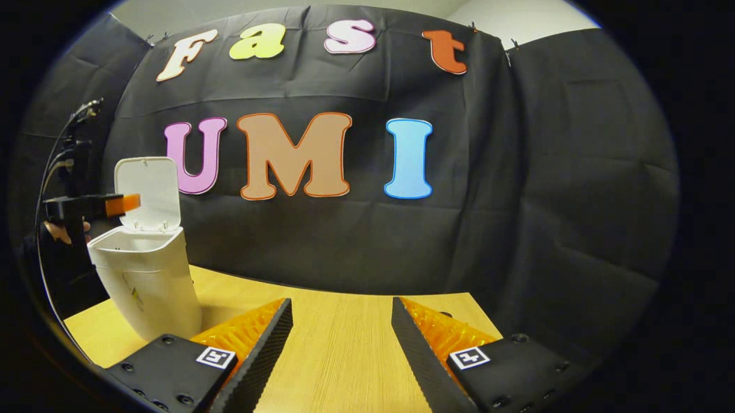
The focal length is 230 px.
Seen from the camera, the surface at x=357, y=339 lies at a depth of 46.3 cm.
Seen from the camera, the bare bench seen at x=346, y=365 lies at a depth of 36.5 cm.
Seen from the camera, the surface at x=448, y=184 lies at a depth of 74.0 cm.
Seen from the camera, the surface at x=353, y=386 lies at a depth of 30.1 cm.
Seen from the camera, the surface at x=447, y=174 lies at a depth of 73.7 cm.
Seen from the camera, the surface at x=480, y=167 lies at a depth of 74.2 cm.
